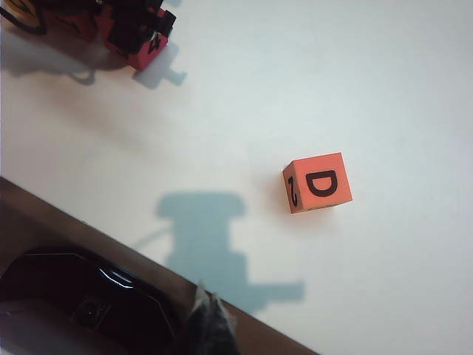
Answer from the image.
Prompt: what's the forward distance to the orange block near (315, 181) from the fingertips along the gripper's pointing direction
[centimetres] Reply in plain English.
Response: Ignoring sideways offset, the orange block near (315, 181) is ahead of the fingertips along the approach axis by 22.2 cm.

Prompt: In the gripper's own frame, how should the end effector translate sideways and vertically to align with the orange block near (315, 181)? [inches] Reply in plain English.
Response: The in-plane displacement from the gripper axis to the orange block near (315, 181) amounts to 3.1 in to the right and 3.8 in down.

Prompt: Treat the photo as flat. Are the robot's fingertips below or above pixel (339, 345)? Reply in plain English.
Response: In the photo, the robot's fingertips are above pixel (339, 345).

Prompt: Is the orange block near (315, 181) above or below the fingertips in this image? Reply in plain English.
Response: In the image, the orange block near (315, 181) is above the fingertips.

